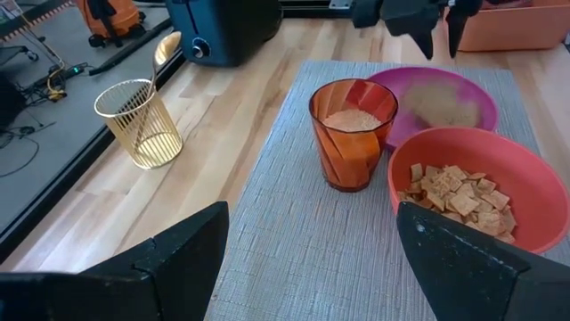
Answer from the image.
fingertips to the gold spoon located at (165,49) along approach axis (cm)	27.1
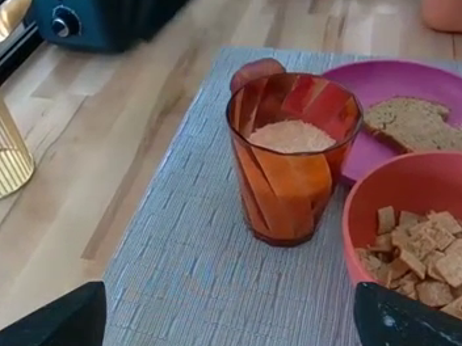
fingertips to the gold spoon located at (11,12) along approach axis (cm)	26.5
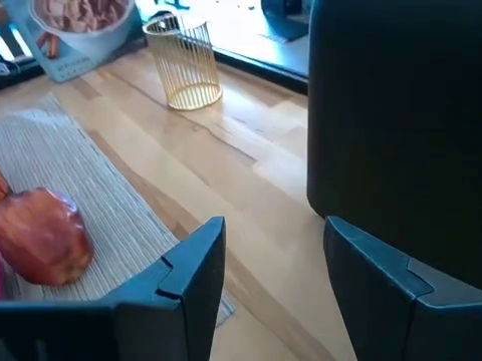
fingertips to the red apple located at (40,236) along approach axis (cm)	10.2
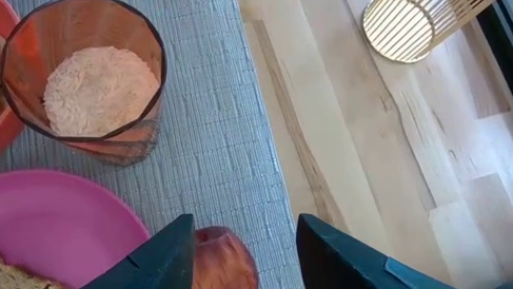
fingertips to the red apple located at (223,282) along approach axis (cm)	9.5
